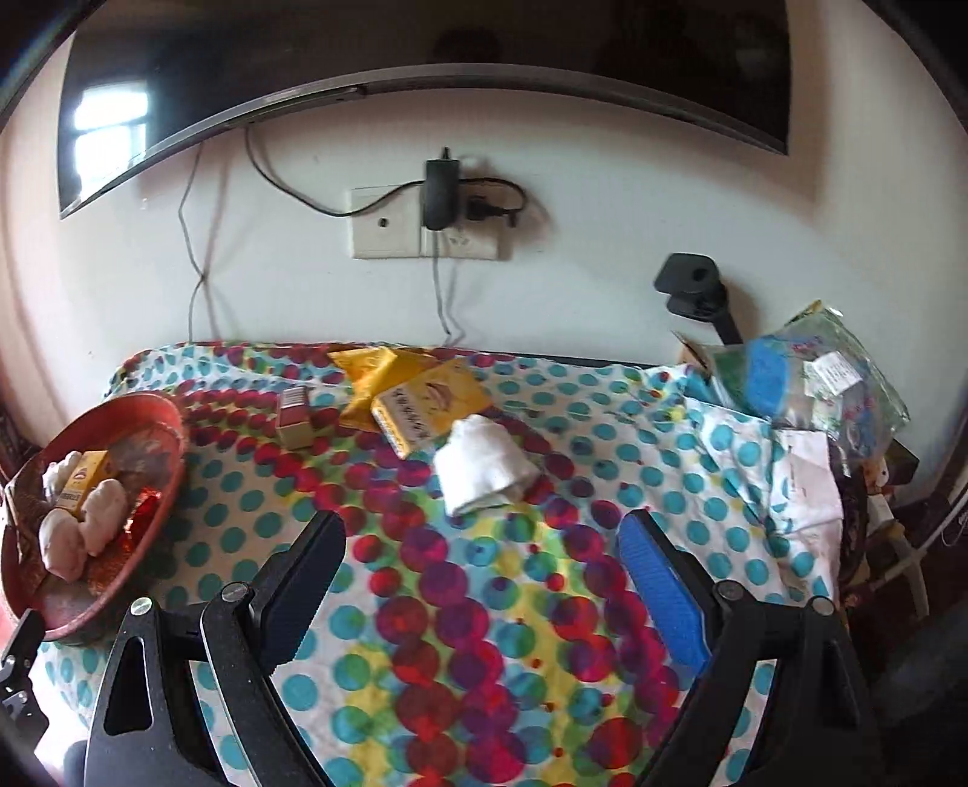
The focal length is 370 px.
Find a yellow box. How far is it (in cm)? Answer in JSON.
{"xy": [421, 408], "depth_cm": 29.2}
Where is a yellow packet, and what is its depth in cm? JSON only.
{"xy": [374, 370], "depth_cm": 34.3}
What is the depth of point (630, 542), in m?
0.102
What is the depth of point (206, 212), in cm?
34.8
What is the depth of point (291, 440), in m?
0.308
